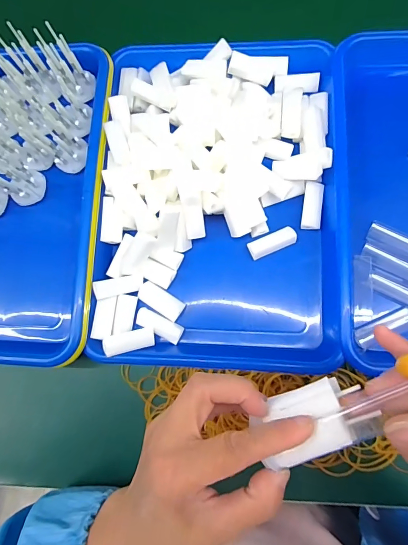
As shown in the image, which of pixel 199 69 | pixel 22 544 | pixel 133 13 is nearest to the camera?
pixel 22 544

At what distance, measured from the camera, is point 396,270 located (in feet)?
1.076

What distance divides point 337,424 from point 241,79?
340 mm

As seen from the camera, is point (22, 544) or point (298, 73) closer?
point (22, 544)

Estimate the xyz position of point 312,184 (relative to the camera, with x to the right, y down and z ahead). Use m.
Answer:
(0.107, -0.087, 0.345)

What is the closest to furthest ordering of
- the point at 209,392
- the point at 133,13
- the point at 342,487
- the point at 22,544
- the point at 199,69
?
the point at 209,392 < the point at 22,544 < the point at 342,487 < the point at 199,69 < the point at 133,13

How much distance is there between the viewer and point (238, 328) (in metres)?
0.337

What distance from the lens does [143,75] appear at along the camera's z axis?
0.383 metres

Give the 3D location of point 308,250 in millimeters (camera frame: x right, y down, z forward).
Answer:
(103, -22, 345)

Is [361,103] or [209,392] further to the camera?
[361,103]

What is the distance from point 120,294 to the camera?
0.341m

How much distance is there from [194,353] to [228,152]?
20.0cm

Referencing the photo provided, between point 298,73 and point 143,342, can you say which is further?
point 298,73

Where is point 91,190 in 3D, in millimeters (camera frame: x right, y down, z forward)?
(-108, -79, 338)

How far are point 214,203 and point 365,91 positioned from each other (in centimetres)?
20.8

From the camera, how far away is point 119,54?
37.6cm

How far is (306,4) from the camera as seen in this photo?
161.1 cm

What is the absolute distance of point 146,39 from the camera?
1710 millimetres

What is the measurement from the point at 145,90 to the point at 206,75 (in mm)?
66

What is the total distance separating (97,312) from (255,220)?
174mm

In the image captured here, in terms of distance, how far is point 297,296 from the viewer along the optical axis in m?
0.343

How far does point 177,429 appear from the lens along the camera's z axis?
0.667ft

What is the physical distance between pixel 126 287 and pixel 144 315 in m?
0.033
